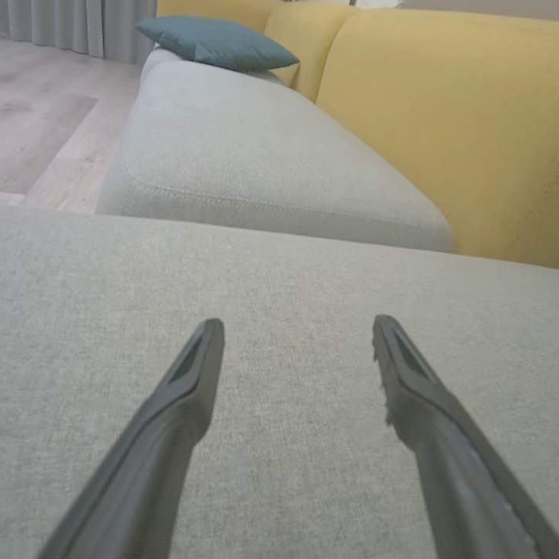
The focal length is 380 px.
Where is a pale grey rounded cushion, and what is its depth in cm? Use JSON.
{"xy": [235, 157], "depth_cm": 55.0}
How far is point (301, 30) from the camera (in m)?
1.622
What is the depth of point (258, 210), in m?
0.512
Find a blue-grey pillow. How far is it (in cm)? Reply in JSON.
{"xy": [211, 41], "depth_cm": 134.4}
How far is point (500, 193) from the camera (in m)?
0.618
